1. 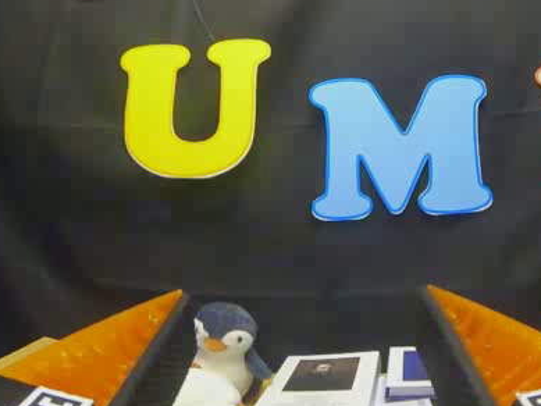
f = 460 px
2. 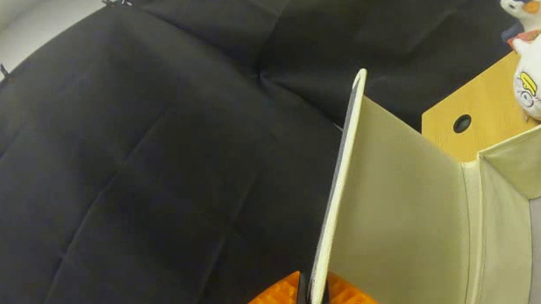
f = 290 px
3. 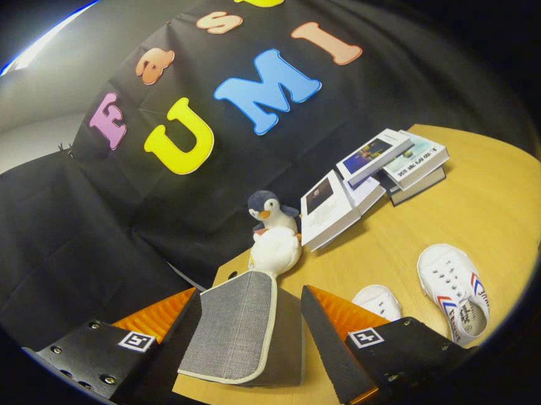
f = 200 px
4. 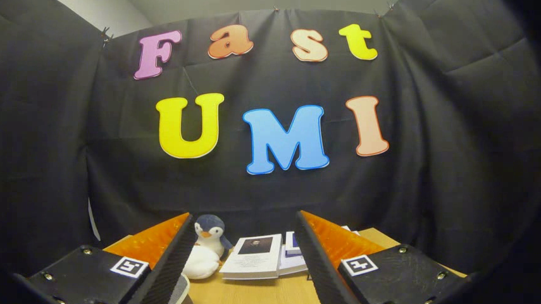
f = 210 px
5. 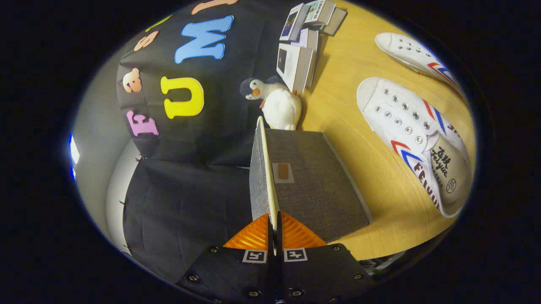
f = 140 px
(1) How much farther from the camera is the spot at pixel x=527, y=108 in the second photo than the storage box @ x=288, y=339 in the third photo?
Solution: 7.4 cm
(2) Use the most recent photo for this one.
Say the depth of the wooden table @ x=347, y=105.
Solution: 25.4 cm
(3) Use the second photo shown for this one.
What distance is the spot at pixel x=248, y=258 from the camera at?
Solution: 70.8 cm
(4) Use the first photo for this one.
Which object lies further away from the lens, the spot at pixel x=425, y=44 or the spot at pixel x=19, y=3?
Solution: the spot at pixel x=19, y=3
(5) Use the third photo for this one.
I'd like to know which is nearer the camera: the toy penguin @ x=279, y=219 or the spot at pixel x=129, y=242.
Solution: the toy penguin @ x=279, y=219
